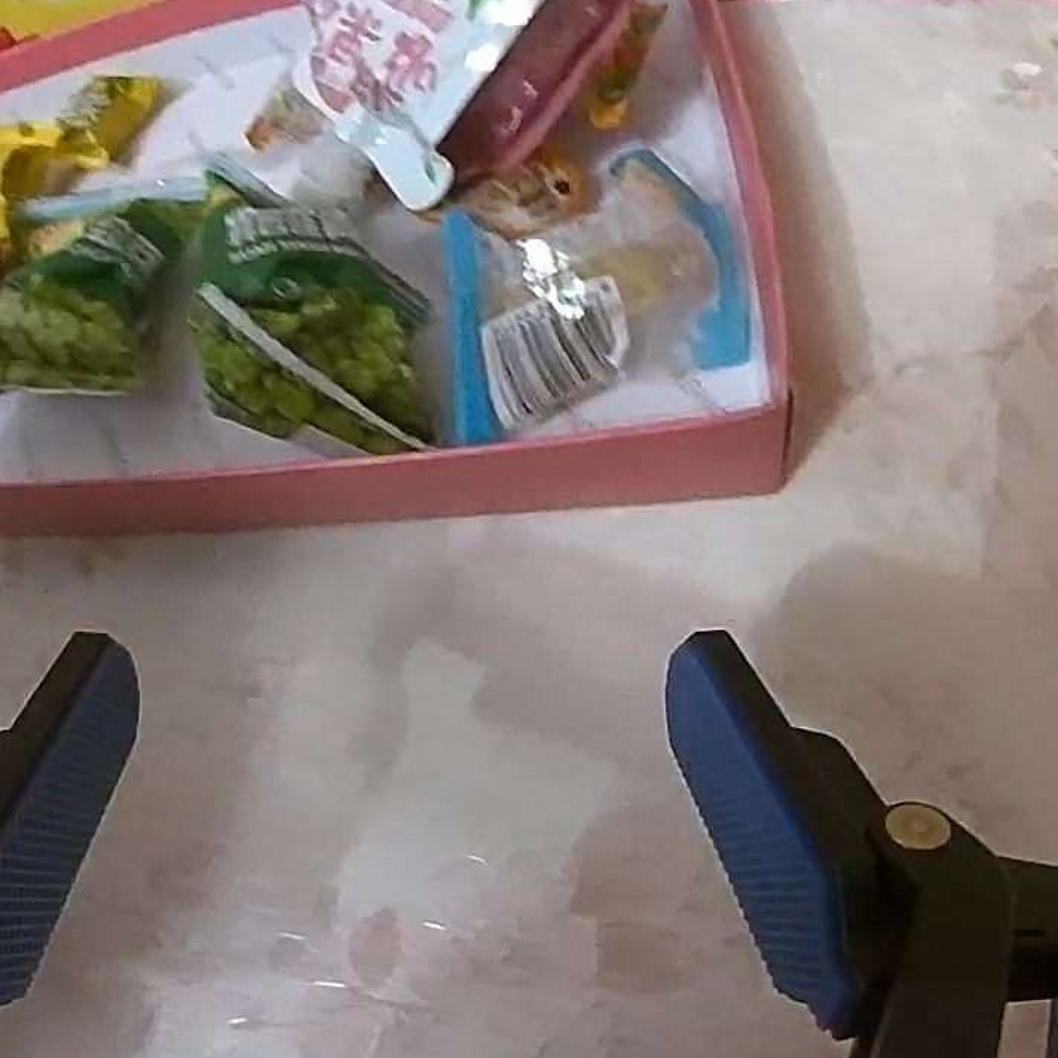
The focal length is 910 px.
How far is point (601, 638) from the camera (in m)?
0.155
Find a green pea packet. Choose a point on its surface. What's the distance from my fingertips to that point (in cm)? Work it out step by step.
Where the fingertips would meet: pixel (415, 654), depth ≈ 12.9 cm
Green pea packet: pixel (300, 323), depth ≈ 16.5 cm
Forward = object depth - fingertip depth = 16.5 - 12.9 = 3.6 cm
Right of the fingertips ≈ -2.0 cm
Down from the fingertips ≈ -5.1 cm
Straight-line distance = sqrt(forward^2 + right^2 + down^2) = sqrt(3.6^2 + (-2.0)^2 + (-5.1)^2) = 6.6 cm
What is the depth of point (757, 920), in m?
0.078
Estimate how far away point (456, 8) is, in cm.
17.2
